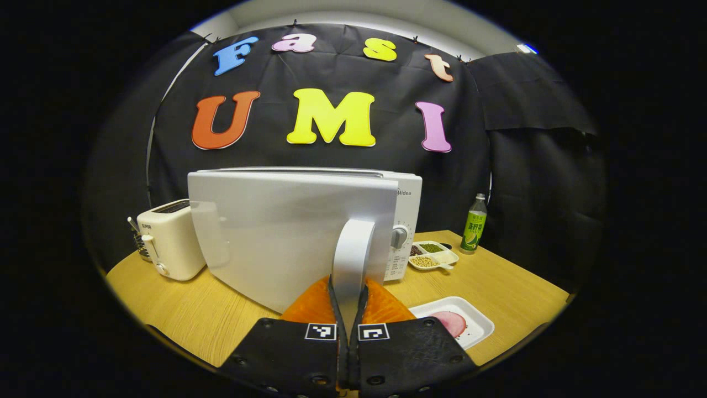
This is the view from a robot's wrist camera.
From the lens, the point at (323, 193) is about 0.13m away.
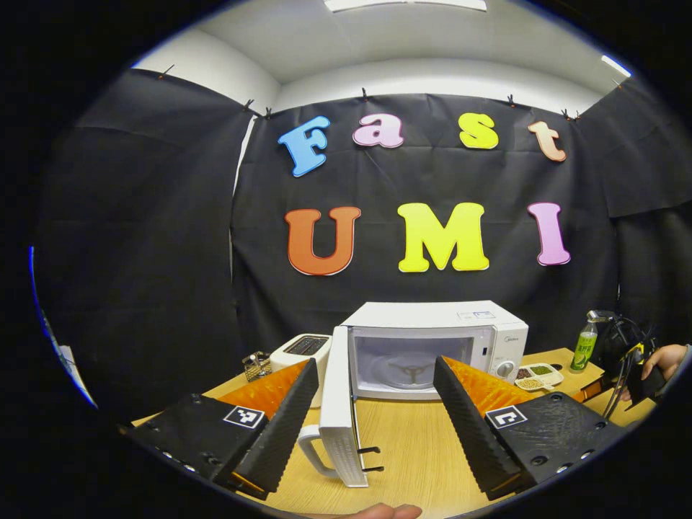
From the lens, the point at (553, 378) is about 0.34m away.
